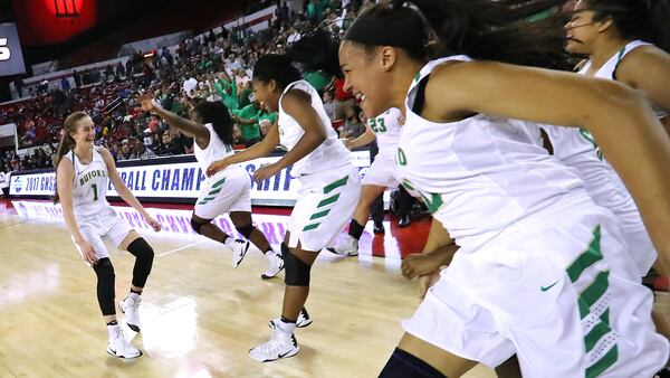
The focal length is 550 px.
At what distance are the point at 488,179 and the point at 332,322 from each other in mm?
2564

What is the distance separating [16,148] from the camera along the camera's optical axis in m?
26.5

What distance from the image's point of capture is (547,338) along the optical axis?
4.15ft

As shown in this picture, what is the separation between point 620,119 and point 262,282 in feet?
13.4

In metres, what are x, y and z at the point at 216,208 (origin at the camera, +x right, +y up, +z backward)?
(-1.11, -0.18, -5.15)

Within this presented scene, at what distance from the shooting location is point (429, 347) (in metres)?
1.38

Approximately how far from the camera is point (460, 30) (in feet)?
4.31

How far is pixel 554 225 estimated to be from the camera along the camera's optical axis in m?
1.30

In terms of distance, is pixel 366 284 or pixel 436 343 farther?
pixel 366 284

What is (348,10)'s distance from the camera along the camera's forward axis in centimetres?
1086

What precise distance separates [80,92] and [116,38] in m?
4.73

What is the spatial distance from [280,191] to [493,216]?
7101 mm

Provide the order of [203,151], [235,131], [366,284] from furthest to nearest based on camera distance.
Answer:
[235,131] > [203,151] > [366,284]

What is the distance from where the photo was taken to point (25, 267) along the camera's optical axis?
22.3 ft

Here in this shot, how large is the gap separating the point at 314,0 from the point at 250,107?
212 inches

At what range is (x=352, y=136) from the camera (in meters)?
7.07

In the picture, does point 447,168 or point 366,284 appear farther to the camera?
point 366,284

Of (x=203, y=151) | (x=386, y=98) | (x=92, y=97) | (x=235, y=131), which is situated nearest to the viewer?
(x=386, y=98)

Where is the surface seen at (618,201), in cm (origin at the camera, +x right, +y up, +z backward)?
(98, -4, -191)

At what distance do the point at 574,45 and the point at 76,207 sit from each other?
128 inches

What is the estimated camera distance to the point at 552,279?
125cm

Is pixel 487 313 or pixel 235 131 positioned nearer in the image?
pixel 487 313

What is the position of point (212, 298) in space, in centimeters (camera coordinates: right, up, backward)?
(-102, -91, -459)
